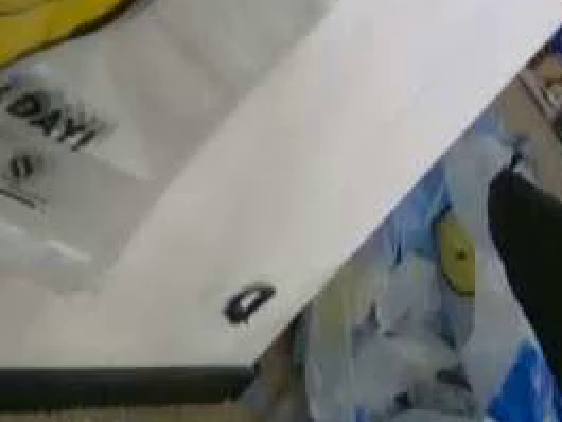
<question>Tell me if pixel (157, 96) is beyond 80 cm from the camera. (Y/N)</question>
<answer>N.</answer>
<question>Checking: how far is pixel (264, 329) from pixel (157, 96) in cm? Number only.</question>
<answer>42.1</answer>
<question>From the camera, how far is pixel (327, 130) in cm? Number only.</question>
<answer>59.4</answer>
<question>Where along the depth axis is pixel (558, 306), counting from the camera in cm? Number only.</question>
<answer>11.4</answer>
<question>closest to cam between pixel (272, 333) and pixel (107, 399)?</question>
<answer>pixel (107, 399)</answer>
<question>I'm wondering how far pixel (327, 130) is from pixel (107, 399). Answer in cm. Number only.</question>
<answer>31.5</answer>
